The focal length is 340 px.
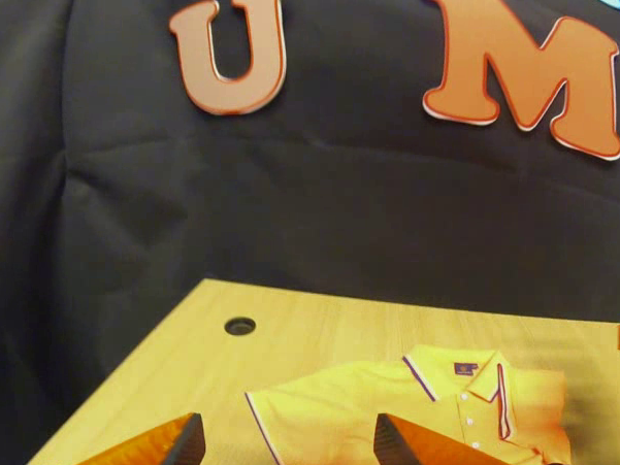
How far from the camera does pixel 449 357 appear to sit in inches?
17.83

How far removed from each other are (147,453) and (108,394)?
35.0 cm

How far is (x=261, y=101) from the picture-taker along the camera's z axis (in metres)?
0.482

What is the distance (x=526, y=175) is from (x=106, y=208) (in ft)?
2.414

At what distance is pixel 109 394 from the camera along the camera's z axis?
32.5cm

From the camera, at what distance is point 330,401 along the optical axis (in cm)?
35.8

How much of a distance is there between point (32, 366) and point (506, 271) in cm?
94.4

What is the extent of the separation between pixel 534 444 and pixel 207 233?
2.159 feet

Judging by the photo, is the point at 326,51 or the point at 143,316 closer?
the point at 326,51

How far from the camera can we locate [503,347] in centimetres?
47.7

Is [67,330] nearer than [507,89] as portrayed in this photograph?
No

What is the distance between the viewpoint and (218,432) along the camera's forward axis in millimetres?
294

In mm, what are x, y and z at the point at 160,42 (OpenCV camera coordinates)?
(-247, -394, 448)

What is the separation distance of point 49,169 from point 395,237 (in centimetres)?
64.4

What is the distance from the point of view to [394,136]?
1.556 ft

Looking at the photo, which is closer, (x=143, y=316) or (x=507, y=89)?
(x=507, y=89)

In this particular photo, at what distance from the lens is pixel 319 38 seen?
1.414 ft

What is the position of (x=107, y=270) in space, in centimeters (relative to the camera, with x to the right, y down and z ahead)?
(-38.9, 7.2, 54.8)

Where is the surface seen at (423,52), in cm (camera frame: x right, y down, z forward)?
(17.3, -31.5, 40.9)

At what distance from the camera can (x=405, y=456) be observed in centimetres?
9.1

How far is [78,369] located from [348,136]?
2.484 feet
